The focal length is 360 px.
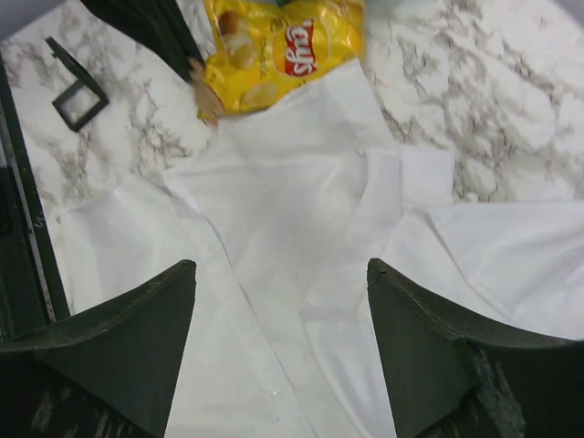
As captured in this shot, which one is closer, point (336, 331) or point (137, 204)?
point (336, 331)

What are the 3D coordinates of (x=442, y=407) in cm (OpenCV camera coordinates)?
(3.1, 3.9, 7.4)

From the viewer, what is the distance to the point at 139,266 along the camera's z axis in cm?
43.0

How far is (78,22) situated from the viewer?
1.917ft

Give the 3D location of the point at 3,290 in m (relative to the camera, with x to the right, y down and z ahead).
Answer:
(-0.396, 0.095, 0.482)

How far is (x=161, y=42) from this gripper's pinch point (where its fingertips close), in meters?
0.154

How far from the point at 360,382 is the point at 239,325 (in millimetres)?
141

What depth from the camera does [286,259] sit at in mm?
404

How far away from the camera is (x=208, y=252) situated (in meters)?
0.422

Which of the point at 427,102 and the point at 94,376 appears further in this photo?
the point at 427,102

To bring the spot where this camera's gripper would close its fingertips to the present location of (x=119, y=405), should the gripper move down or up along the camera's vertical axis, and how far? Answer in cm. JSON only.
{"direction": "down", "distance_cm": 2.5}

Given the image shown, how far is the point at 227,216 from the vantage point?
1.420 feet

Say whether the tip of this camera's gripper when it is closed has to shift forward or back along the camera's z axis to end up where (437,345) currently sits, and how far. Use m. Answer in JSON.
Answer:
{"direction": "back", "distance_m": 0.074}

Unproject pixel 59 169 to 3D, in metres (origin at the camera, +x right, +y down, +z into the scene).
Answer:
(-0.342, -0.075, 0.517)

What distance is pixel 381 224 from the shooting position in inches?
14.62

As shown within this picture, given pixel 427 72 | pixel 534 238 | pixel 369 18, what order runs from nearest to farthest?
pixel 534 238
pixel 427 72
pixel 369 18

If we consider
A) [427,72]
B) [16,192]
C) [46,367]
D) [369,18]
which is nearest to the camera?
[46,367]

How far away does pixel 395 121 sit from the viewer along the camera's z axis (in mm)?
426

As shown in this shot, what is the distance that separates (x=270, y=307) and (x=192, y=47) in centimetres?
27.0

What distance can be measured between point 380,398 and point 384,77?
36.4cm

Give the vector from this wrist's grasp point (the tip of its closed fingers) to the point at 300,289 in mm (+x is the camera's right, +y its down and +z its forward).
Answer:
(13, 56, 245)

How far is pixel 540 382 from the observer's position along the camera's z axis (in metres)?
0.049

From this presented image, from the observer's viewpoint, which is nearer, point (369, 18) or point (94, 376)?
point (94, 376)

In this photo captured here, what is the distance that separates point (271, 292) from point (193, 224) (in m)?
0.128

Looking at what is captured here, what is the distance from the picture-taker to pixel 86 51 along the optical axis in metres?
0.565

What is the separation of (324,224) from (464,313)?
32.2 centimetres

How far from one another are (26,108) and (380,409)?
2.161 feet
